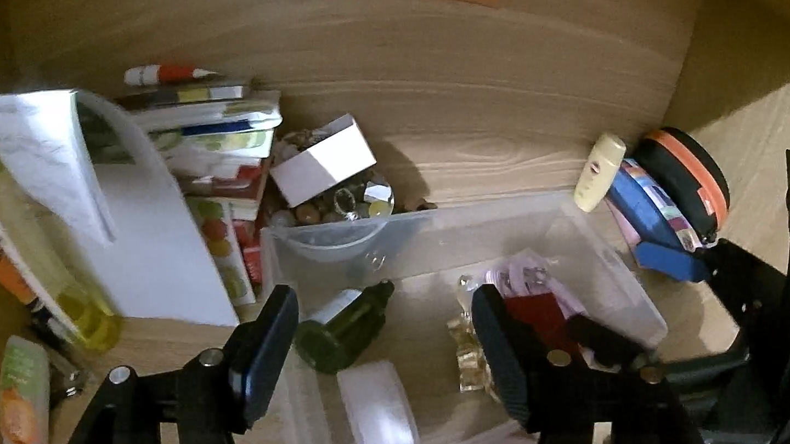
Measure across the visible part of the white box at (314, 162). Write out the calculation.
Physical span ~ 7.0 cm
Opposite edges: (276, 183), (363, 137)
Span in pixels = sqrt((363 - 276)**2 + (183 - 137)**2) = 98 px
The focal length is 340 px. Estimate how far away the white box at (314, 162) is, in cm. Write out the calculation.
Distance = focal length * physical span / span in pixels = 340 * 7.0 / 98 = 24.3 cm
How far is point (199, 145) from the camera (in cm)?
17.2
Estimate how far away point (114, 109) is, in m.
0.093
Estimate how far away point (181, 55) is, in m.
0.216
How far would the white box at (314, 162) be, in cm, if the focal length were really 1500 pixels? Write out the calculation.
Distance = focal length * physical span / span in pixels = 1500 * 7.0 / 98 = 107.1 cm
